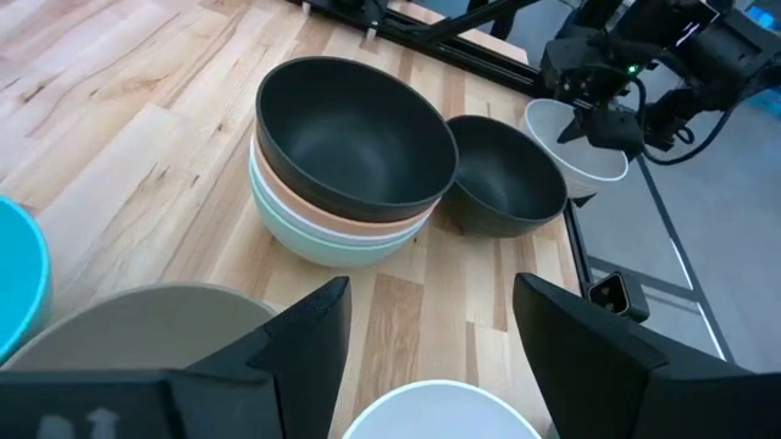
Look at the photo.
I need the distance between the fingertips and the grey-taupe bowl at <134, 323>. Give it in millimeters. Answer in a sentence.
It's 194 mm.
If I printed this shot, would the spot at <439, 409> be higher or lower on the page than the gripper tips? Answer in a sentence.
In the shot, the spot at <439, 409> appears lower than the gripper tips.
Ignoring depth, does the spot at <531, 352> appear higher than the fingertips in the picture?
No.
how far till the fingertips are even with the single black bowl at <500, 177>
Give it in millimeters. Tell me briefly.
Roughly 366 mm ahead of the tips.
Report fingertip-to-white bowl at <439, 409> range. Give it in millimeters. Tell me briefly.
171 mm in a straight line.
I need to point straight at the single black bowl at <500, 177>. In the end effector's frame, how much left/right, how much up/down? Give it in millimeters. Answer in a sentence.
Move 116 mm to the right and 54 mm down.
